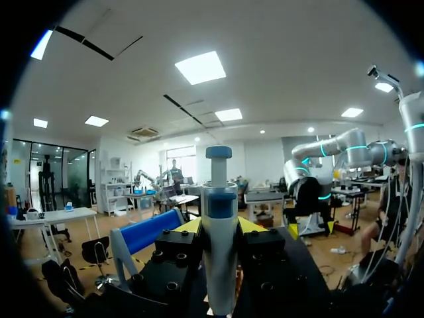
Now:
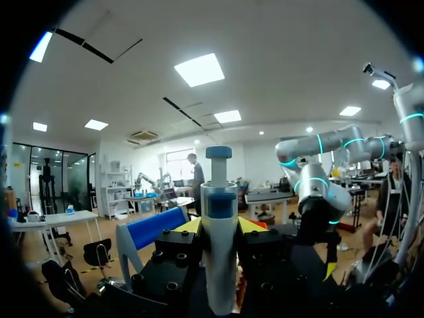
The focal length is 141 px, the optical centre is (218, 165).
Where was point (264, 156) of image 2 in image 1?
[264, 155]
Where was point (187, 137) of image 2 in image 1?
[187, 134]
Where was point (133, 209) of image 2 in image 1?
[132, 206]
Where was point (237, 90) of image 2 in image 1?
[238, 88]
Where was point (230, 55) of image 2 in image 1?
[232, 53]
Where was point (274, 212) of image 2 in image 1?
[273, 212]
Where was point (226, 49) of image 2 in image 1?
[228, 47]
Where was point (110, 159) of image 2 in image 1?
[110, 155]
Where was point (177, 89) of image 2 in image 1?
[178, 86]
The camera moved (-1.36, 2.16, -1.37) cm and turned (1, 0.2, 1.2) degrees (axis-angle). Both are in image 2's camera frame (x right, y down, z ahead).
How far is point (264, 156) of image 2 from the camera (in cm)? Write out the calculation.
In image 1: (264, 155)
Lens distortion: small
Without the rotation = (264, 155) rotated by (-1, -0.2, -1.2) degrees = (263, 157)
Disparity in x = 263 - 264 = -1 px, too small to triangulate
Depth by eye ~ 539.4 cm
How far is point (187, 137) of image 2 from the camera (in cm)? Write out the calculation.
In image 1: (187, 134)
Lens distortion: small
Without the rotation = (187, 134) rotated by (-1, -0.2, -1.2) degrees = (186, 137)
Disparity in x = 186 - 187 = -1 px, too small to triangulate
Depth by eye ~ 453.1 cm
